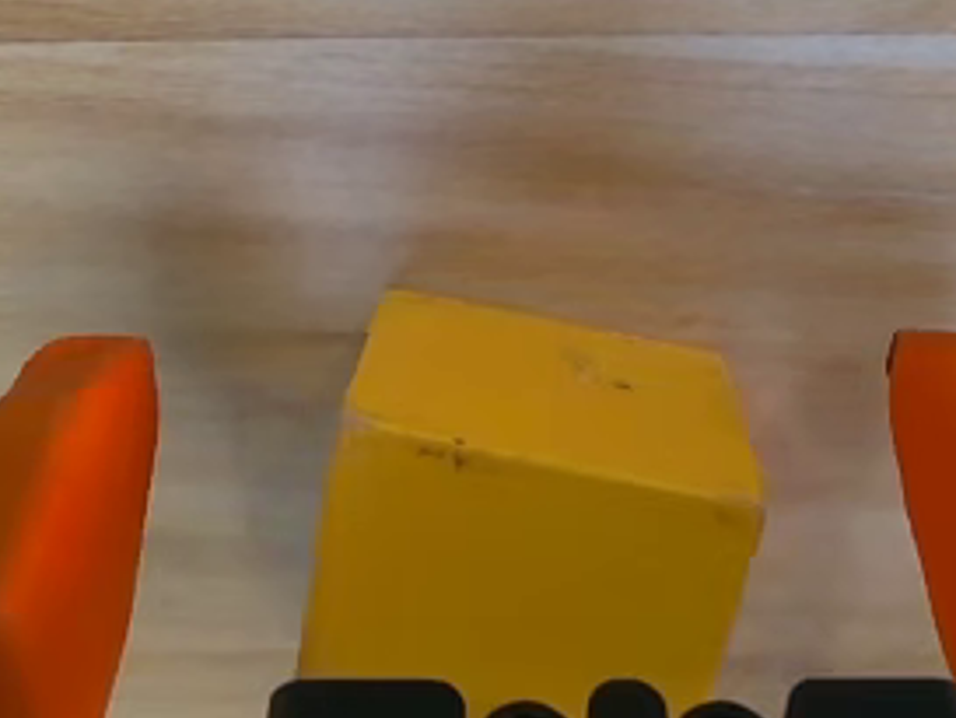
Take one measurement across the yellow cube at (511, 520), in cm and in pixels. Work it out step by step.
True span: about 3.7 cm
Endpoints: (332, 485), (744, 567)
Span in pixels = sqrt((744 - 332)^2 + (567 - 485)^2) = 420 px
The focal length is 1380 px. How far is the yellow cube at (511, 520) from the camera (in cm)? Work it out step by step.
Depth = focal length * true span / span in pixels = 1380 * 3.7 / 420 = 12.2 cm
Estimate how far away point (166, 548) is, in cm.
17.2
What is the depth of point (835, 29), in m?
0.15
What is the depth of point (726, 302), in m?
0.16
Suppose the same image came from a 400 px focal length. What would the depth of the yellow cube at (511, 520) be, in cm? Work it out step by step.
Depth = focal length * true span / span in pixels = 400 * 3.7 / 420 = 3.5 cm
